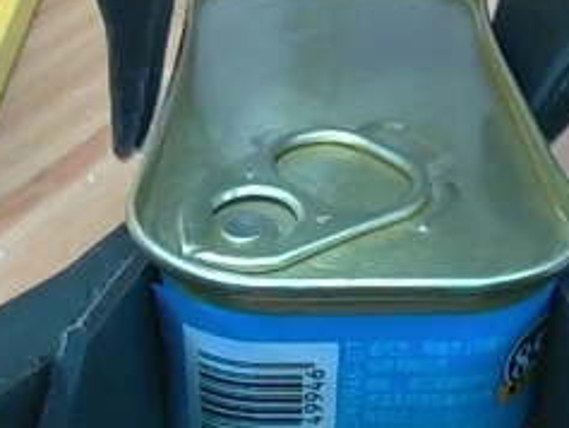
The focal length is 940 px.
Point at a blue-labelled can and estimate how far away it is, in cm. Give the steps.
Pixel: (358, 212)
Edge pixels: (130, 199), (546, 315)
Size in pixels = √((546 - 130)² + (315 - 199)²) = 432 px
Real size ≈ 5.1 cm
Depth = focal length · real size / size in pixels = 940 · 5.1 / 432 = 11.1 cm
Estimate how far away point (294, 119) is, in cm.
12.8
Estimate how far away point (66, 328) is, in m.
0.092
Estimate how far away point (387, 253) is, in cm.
10.5
